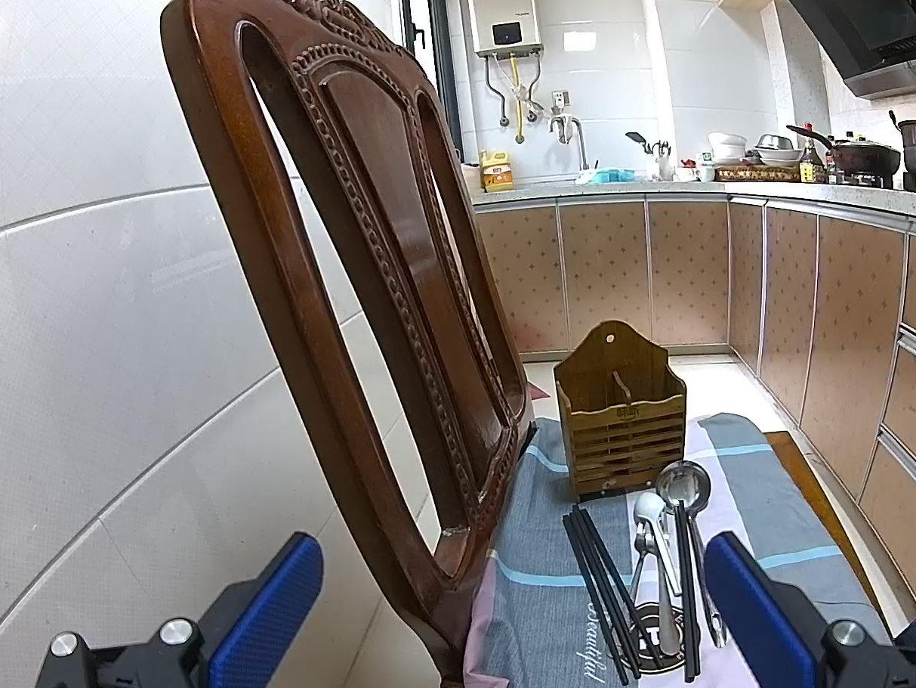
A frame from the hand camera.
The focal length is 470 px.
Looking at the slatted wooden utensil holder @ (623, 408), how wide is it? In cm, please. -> 14.3 cm.
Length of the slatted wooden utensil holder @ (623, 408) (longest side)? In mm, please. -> 202 mm.
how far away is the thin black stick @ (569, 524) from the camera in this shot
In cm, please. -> 51.8 cm.
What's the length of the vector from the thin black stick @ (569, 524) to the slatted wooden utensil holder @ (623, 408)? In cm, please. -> 14.5 cm.
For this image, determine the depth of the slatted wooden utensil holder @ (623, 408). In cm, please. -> 49.8 cm.
